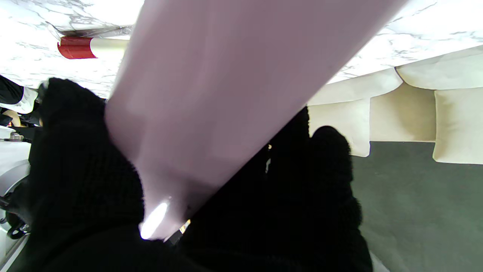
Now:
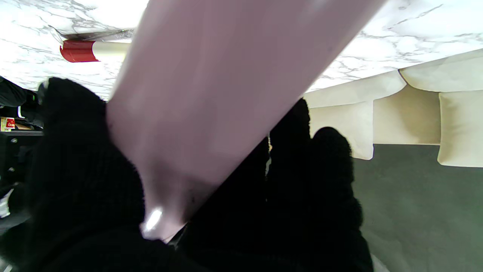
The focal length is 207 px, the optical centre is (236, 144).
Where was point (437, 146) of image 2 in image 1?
[433, 143]
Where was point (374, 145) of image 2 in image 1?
[371, 142]
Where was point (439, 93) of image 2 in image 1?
[435, 91]
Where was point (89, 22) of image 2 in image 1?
[86, 18]
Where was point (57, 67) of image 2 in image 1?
[55, 64]
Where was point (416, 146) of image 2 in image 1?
[412, 143]
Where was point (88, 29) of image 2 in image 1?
[86, 25]
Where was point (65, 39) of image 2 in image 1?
[62, 35]
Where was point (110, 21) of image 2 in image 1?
[107, 19]
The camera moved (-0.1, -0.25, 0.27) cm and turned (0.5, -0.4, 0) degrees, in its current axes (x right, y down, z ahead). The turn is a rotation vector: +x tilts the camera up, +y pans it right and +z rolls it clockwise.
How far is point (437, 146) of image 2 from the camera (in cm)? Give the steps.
Same point in image 1: (433, 143)
Lens distortion: small
Corrected for the turn = (433, 143) rotated by (-0.5, 0.4, 0) degrees = (436, 145)
Parallax in x = 436 - 437 = -1 px, too small to triangulate
Estimated depth ≈ 42.4 cm
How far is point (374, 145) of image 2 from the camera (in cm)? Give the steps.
Same point in image 1: (371, 142)
Lens distortion: small
Corrected for the turn = (371, 142) rotated by (-0.5, 0.4, 0) degrees = (373, 144)
Parallax in x = 373 - 374 = -1 px, too small to triangulate
Estimated depth ≈ 51.4 cm
